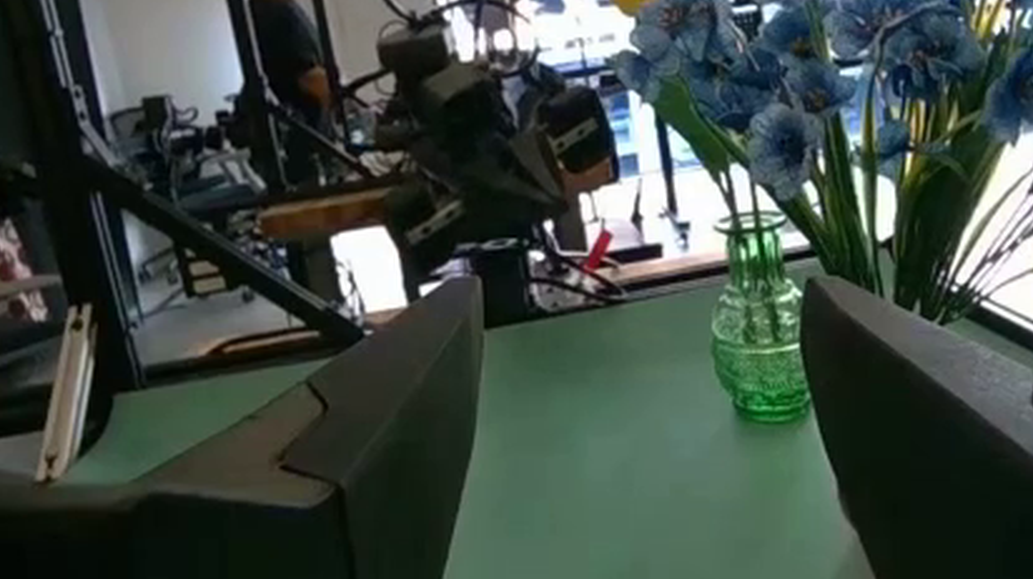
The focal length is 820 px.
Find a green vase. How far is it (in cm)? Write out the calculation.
Position in the image: (753, 317)
Endpoints: (748, 217), (764, 422)
Apparent span = sqrt((764 - 748)**2 + (422 - 217)**2) = 206 px
Real span ~ 13.7 cm
Distance = focal length * real span / apparent span = 820 * 13.7 / 206 = 54.5 cm
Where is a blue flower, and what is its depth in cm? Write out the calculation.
Position in the image: (786, 134)
Endpoints: (768, 188), (791, 111)
Apparent span = sqrt((791 - 768)**2 + (188 - 111)**2) = 80 px
Real span ~ 2.7 cm
Distance = focal length * real span / apparent span = 820 * 2.7 / 80 = 27.7 cm
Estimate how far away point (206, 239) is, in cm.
72.4
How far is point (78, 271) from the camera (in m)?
0.709
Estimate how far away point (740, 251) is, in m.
0.532
